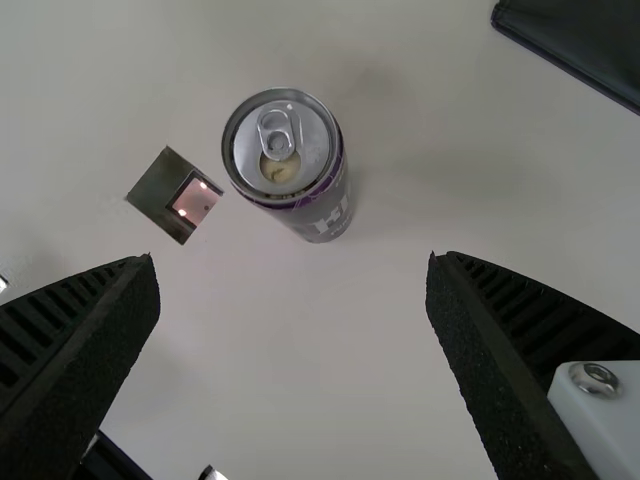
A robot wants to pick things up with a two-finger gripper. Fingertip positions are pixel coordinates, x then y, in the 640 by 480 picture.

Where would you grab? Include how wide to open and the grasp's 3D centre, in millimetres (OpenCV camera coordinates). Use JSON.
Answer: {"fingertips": [[228, 205], [356, 127]], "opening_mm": 77, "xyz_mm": [-15, -37, 201]}

